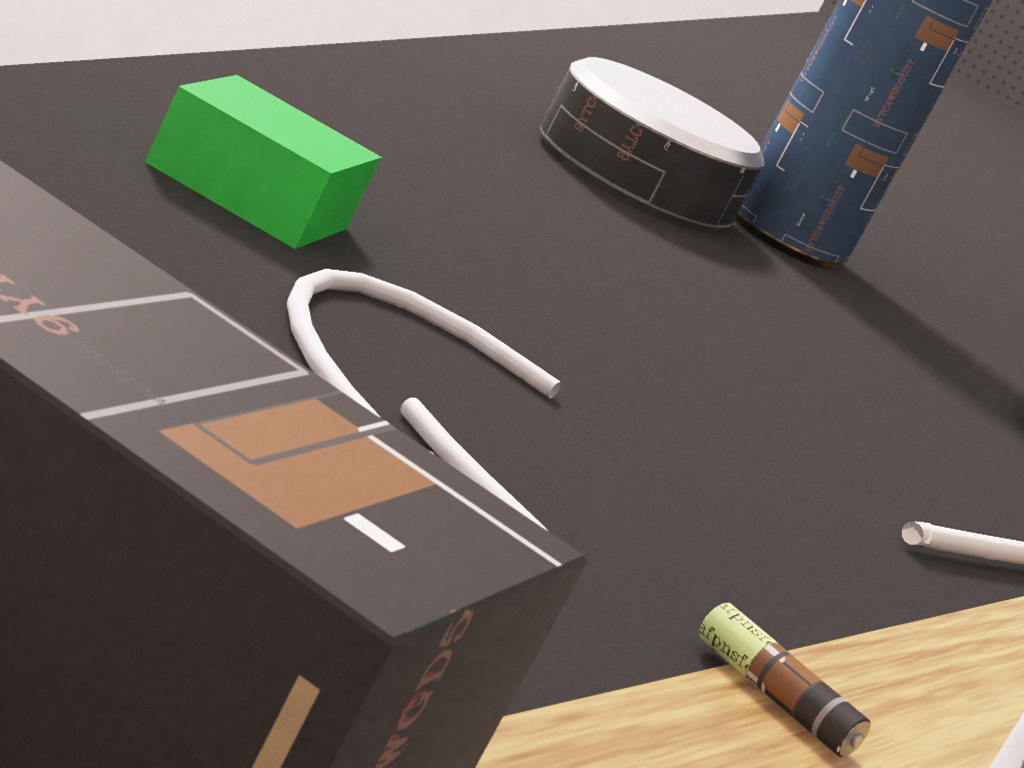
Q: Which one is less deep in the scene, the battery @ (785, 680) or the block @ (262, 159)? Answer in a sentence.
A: In the comparison between the battery @ (785, 680) and the block @ (262, 159), the closer to the camera is the battery.
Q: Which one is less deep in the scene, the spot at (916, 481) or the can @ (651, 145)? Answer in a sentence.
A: In the comparison between the spot at (916, 481) and the can @ (651, 145), the closer to the camera is the spot at (916, 481).
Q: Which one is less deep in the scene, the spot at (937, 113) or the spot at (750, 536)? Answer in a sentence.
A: In the comparison between the spot at (937, 113) and the spot at (750, 536), the closer to the camera is the spot at (750, 536).
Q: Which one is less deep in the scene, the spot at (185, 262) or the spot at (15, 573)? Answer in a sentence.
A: In the comparison between the spot at (185, 262) and the spot at (15, 573), the closer to the camera is the spot at (15, 573).
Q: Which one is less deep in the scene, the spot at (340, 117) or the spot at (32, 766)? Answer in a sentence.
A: In the comparison between the spot at (340, 117) and the spot at (32, 766), the closer to the camera is the spot at (32, 766).
